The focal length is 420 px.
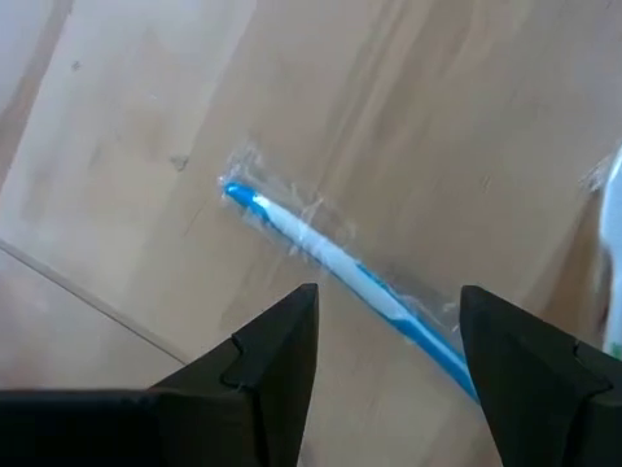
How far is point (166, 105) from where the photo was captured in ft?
0.582

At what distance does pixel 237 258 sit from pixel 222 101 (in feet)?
0.202

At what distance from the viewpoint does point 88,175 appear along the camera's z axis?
192 mm

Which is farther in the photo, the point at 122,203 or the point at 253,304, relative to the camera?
the point at 122,203

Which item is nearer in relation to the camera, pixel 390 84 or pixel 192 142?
pixel 390 84

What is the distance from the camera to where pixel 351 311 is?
148 mm

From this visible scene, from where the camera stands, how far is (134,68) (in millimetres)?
183

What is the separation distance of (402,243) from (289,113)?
64 millimetres

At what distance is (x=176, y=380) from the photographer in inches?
2.49

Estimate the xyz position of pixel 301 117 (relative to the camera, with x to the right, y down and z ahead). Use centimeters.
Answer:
(-0.3, -4.3, 15.6)

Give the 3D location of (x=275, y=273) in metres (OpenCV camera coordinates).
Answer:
(-0.013, 0.015, 0.159)

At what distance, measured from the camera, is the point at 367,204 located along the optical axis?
0.479ft

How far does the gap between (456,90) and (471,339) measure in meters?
0.086

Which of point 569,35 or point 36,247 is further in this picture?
point 36,247

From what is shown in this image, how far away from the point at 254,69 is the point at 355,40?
0.132 feet

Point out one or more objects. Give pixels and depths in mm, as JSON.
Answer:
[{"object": "blue toothbrush", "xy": [346, 276], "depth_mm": 146}]

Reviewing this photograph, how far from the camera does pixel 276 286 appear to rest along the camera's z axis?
0.521 ft

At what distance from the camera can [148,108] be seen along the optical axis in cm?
18.1
